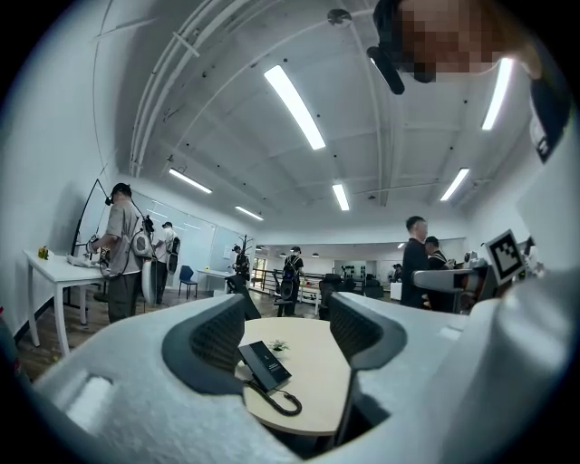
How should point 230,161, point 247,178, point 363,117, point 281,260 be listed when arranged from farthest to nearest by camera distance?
point 281,260 > point 247,178 > point 230,161 > point 363,117

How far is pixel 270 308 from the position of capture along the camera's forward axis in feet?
11.567

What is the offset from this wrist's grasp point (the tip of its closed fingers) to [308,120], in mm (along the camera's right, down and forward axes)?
(213, -1368, 1263)

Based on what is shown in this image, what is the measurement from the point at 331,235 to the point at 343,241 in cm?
51.4

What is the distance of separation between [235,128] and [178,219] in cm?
318.4

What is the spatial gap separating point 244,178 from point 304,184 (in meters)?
1.948

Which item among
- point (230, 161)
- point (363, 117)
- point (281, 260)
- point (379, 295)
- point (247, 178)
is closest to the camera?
point (363, 117)

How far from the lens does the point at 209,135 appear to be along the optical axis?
2.552 metres

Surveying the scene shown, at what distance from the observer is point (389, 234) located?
389.5 cm

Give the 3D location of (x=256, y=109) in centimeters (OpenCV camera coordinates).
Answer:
(-61.4, -224.1, 201.5)

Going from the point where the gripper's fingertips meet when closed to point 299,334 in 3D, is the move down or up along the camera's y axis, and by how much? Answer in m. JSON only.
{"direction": "down", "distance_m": 0.647}

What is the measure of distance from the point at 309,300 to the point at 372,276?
2551mm

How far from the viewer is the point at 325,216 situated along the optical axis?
201.32 inches

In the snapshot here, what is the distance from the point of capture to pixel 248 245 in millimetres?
5886

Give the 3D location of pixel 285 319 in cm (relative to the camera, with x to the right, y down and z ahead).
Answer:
(-3.4, 73.9, 100.8)

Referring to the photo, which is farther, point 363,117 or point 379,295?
point 379,295

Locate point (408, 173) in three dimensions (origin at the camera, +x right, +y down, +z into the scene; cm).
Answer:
(305.6, -145.9, 274.4)

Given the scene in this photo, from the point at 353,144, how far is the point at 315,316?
4252 millimetres

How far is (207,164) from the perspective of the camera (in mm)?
3402

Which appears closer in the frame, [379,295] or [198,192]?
[379,295]

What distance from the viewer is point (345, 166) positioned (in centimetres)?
314.0

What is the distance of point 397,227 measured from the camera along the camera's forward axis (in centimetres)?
379.7

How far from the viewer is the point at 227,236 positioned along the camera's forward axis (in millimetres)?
5058

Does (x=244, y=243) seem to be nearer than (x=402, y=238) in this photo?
Yes

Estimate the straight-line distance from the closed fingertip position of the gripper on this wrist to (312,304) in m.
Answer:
5.196

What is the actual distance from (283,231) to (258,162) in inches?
122.28

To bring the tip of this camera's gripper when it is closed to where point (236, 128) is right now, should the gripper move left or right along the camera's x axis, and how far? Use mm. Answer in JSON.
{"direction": "left", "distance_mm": 1144}
